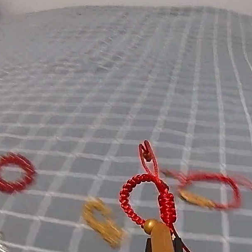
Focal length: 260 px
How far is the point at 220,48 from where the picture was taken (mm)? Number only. 743
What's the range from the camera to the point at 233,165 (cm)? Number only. 31.3
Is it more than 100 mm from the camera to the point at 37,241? Yes.
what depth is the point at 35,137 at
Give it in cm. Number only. 39.3
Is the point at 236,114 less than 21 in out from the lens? Yes.
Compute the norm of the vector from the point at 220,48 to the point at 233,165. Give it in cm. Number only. 54.3
